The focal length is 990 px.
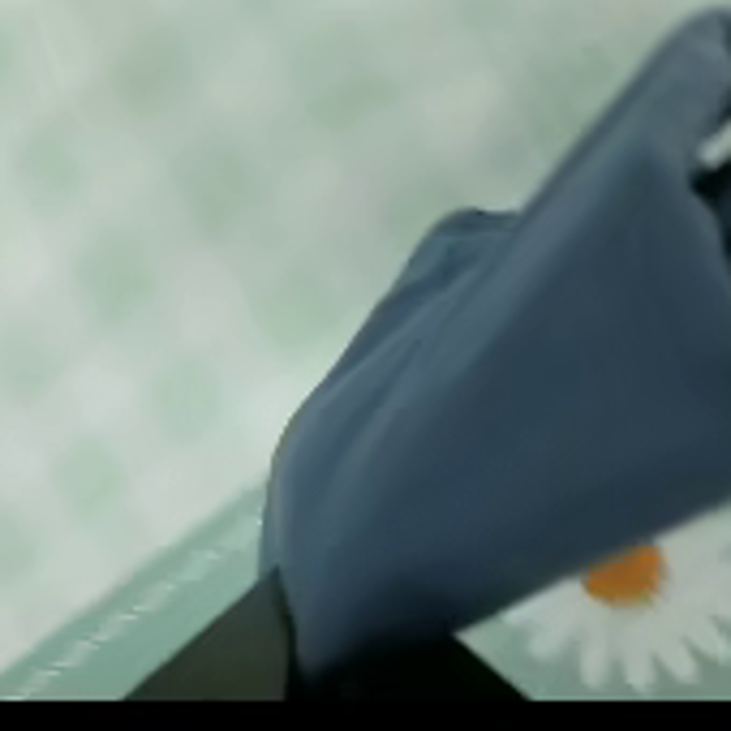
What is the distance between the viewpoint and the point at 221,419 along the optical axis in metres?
0.529

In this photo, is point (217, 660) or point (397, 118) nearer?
point (217, 660)

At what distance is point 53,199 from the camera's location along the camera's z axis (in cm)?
55.6

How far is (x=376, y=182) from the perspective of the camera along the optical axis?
0.489 meters

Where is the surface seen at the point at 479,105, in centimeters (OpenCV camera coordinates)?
(5.3, -12.1, 46.6)

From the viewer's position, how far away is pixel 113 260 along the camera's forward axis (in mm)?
542

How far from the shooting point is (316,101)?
0.497 meters

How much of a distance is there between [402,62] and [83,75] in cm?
18.6

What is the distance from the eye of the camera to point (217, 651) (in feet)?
0.475

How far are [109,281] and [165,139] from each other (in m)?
0.084

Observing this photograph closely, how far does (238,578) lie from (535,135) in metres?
0.277

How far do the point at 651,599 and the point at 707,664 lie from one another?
37mm

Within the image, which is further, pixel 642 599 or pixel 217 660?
pixel 642 599

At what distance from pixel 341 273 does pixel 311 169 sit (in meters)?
0.055

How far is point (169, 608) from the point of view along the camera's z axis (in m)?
0.551

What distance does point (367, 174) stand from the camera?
1.608ft

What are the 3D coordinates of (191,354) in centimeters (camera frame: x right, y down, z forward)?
(-9.4, -0.6, 53.1)

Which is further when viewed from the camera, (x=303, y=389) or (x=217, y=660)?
(x=303, y=389)

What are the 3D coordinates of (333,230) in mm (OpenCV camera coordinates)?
(-16, -68, 499)

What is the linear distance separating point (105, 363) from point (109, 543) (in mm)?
106

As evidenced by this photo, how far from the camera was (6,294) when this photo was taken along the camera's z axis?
0.567 m
